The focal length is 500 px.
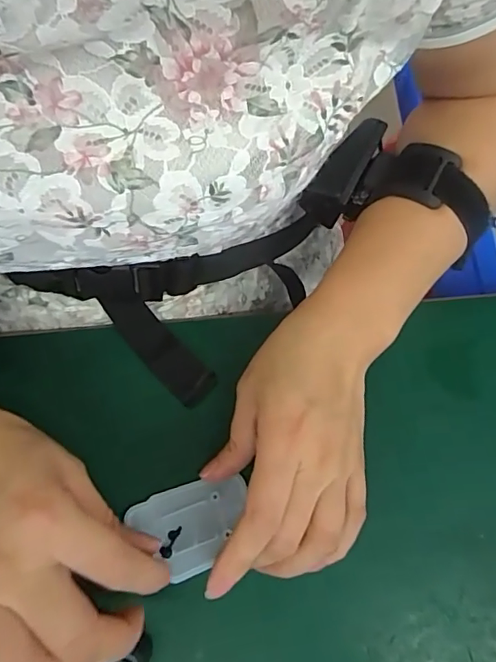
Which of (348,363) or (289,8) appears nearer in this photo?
(289,8)

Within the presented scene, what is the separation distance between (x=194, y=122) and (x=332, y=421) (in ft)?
0.488

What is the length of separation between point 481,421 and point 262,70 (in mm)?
223

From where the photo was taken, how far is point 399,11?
16.4 centimetres

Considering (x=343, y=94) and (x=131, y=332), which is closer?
(x=343, y=94)

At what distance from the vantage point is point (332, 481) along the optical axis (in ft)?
0.801

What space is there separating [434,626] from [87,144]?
10.82 inches

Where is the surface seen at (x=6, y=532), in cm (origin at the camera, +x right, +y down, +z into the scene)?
(-9.5, 7.9, 19.8)

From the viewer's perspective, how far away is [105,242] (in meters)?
0.207

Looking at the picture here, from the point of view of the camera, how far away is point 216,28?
159 mm

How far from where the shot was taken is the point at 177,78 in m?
0.172

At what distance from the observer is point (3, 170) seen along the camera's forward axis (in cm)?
17.7

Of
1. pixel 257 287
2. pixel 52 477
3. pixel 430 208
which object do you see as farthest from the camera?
pixel 257 287

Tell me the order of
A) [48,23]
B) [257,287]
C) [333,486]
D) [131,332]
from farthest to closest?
1. [257,287]
2. [131,332]
3. [333,486]
4. [48,23]

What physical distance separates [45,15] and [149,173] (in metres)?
0.055

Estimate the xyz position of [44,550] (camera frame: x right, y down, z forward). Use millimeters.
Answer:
(-80, 87, 199)

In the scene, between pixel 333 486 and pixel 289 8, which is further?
pixel 333 486

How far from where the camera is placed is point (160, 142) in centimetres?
18.3

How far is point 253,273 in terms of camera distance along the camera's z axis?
358 mm

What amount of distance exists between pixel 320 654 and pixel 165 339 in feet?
0.627

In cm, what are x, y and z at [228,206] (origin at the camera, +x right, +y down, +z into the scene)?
(-0.8, -4.9, 19.7)

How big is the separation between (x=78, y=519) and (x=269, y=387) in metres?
0.102

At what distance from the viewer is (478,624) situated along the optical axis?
254 mm
